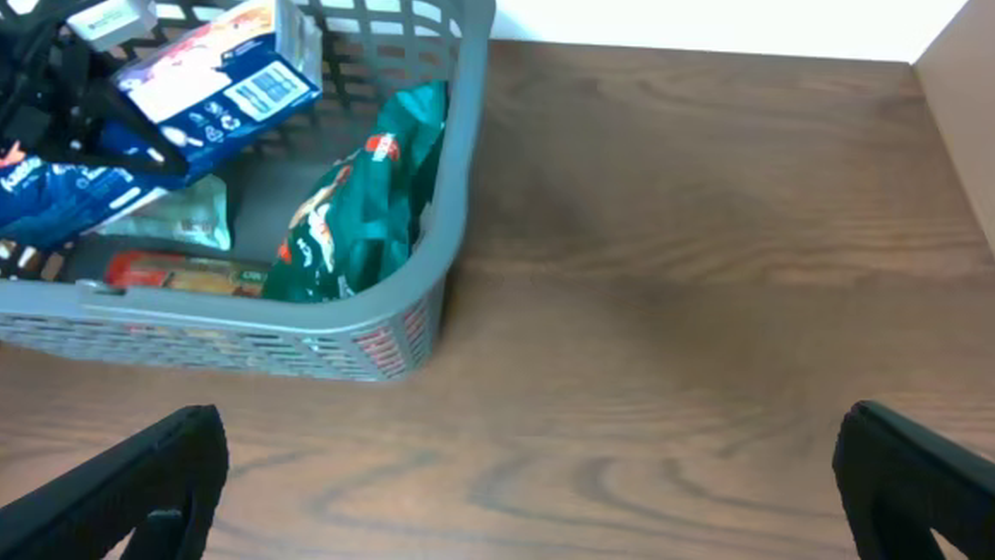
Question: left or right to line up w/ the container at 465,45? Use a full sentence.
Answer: Measured against the claw, the container at 465,45 lies left.

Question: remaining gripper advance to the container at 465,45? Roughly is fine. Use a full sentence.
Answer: Measured along the approach axis, the fingertips are short of the container at 465,45 by 303 millimeters.

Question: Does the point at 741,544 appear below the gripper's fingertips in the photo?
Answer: Yes.

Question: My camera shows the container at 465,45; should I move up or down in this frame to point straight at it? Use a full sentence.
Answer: In this camera frame, the fingers aim at the container at 465,45 once they move up.

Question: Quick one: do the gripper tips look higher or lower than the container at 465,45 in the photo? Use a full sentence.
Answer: The gripper tips are lower in the photo.

